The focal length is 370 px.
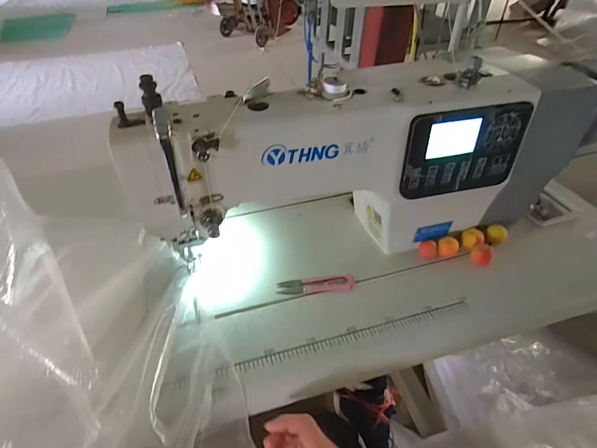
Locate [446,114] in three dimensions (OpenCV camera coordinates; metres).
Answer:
(0.153, -0.114, 0.396)

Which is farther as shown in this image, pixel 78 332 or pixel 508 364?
pixel 508 364

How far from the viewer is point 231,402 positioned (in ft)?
1.27

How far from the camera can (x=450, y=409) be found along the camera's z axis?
985mm

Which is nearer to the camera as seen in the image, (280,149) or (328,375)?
(280,149)

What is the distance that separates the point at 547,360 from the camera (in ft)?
2.93

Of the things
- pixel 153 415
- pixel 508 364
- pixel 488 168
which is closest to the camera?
pixel 153 415

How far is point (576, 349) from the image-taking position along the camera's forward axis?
94.9cm

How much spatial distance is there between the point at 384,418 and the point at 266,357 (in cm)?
26.8

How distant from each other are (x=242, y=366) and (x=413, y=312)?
0.22 metres

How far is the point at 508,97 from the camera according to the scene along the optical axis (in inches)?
16.51

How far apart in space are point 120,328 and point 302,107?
32.9cm

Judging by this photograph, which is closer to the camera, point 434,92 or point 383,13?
point 434,92

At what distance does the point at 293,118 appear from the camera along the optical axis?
0.38 m

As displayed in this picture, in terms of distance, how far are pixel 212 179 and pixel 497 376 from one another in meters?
0.83

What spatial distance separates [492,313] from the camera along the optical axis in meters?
0.45

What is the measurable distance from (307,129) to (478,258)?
301 mm

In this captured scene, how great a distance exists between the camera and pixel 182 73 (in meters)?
2.58

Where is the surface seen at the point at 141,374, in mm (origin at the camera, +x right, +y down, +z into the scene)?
(-163, 155, 369)

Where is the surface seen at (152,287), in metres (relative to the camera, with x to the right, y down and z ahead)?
(-0.196, 0.084, 0.479)

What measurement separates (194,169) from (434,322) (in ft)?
1.09

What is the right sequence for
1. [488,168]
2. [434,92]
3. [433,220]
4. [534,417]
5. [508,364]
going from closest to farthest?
[434,92], [488,168], [433,220], [534,417], [508,364]

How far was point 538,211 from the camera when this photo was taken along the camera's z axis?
0.61 metres
